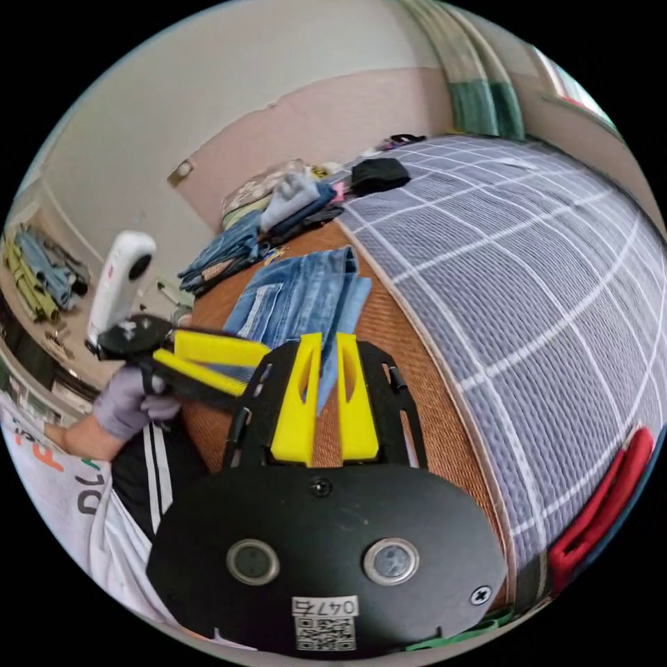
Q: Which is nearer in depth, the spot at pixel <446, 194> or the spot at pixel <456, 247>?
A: the spot at pixel <456, 247>
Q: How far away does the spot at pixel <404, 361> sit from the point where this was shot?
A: 11.2 inches
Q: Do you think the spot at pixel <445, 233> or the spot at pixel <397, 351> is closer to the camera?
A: the spot at pixel <397, 351>
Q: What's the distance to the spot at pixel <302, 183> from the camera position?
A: 21.3 inches
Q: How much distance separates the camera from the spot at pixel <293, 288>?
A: 17.2 inches
